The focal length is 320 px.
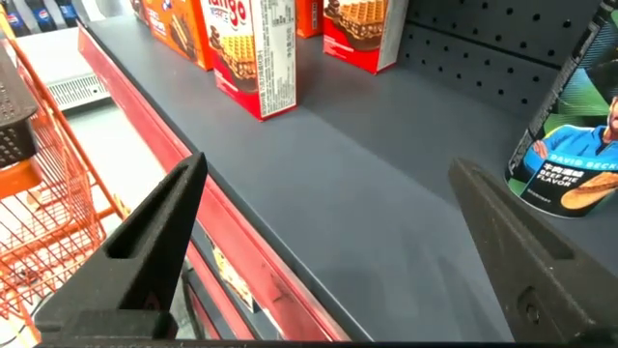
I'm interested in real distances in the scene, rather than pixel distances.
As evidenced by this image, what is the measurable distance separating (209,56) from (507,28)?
14.30 inches

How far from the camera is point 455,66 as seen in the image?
1.321ft

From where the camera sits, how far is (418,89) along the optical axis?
0.392 meters

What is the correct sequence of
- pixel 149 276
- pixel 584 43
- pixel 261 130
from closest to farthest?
pixel 149 276, pixel 584 43, pixel 261 130

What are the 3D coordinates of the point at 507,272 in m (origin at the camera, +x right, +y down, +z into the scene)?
(0.056, 0.028, 0.088)

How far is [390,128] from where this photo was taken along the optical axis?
12.94 inches

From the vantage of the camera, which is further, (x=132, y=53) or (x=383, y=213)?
(x=132, y=53)

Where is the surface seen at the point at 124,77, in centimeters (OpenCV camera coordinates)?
(-23.6, -12.3, 40.1)

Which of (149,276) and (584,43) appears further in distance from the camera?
(584,43)

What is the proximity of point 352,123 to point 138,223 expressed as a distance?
275 mm

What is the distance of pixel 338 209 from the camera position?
249mm

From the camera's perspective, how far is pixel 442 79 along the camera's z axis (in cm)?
41.5

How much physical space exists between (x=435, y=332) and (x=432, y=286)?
0.093 ft

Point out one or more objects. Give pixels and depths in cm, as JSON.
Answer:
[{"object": "grey shelf", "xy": [367, 222], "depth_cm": 23.9}, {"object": "wafer boxes", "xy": [257, 58], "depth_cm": 29.5}]

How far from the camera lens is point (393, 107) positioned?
0.358m

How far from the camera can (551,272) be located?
7.3 cm

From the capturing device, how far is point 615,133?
0.195 m

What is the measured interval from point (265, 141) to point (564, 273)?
0.264 metres
